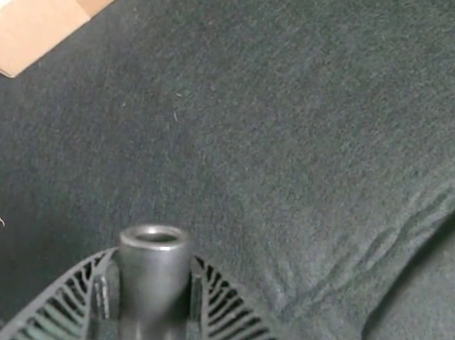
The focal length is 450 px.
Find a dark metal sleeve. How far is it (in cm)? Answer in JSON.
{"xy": [155, 254], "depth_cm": 11.2}
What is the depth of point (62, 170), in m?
0.26
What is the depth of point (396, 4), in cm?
22.3
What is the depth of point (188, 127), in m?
0.24
